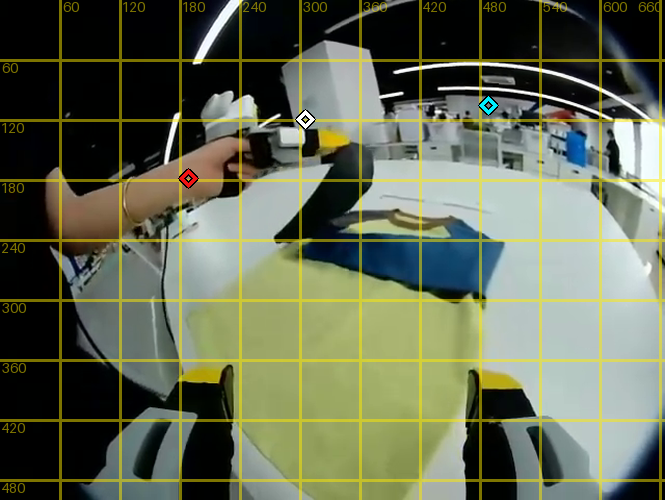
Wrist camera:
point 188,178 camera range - 17 centimeters
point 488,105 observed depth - 404 centimeters
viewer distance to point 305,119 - 269 centimeters
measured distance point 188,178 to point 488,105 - 743 centimeters
